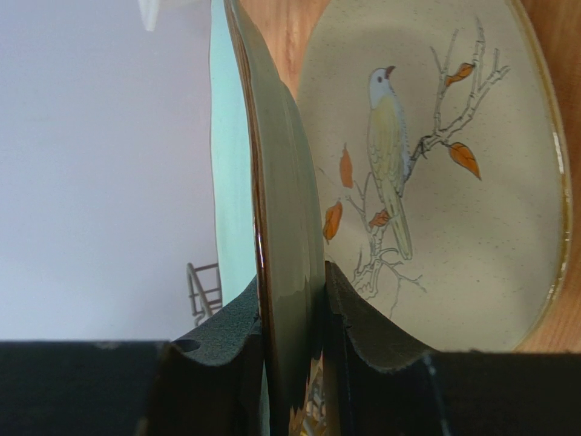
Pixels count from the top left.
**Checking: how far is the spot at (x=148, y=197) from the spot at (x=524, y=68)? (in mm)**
437 mm

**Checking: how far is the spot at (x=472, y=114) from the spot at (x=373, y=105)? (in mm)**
71 mm

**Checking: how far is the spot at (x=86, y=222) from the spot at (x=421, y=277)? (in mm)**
404 mm

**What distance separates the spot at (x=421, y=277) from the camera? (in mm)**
206 mm

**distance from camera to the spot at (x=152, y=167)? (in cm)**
47.1 cm

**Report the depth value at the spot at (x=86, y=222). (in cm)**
46.6 cm

